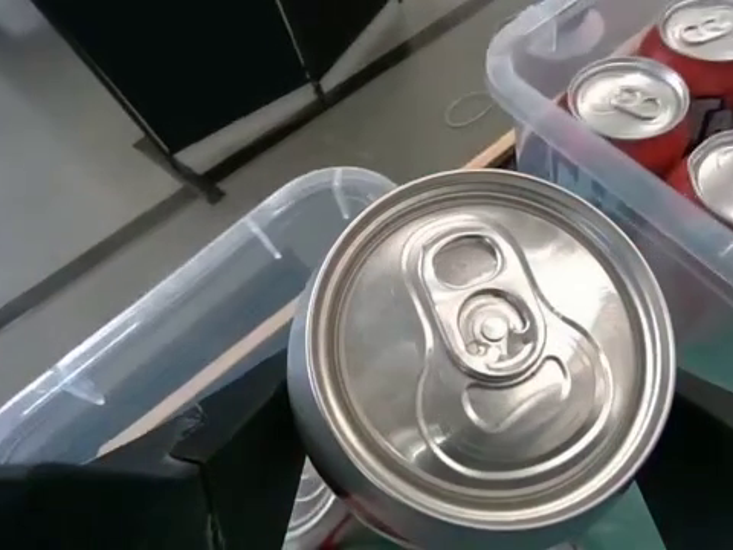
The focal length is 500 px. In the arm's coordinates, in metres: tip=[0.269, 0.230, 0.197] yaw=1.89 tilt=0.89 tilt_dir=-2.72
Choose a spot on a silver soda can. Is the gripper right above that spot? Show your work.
Silver soda can: pixel (486, 327)
Where the gripper would land: (465, 365)
Gap right in the picture ≈ 0.005 m
Gap up in the picture ≈ -0.005 m (measured in the arm's xy plane; from this camera angle, the point appears above the landing spot)
Picture right, in the arm's axes = (cos(yaw), sin(yaw)) = (cos(1.89), sin(1.89)) = (-0.314, 0.949)
Picture up, in the arm's axes = (-sin(yaw), cos(yaw)) = (-0.949, -0.314)
Move = gap right × picture right + gap up × picture up = 0.005 × (-0.314, 0.949) + (-0.005) × (-0.949, -0.314) = (0.003, 0.006) m
Target = tip + move = (0.269, 0.230) + (0.003, 0.006) = (0.272, 0.236) m
Distance to move = √(0.003² + 0.006²) = 0.007 m
Lined up (within 0.02 m)? 0.007 < 0.02, so yes
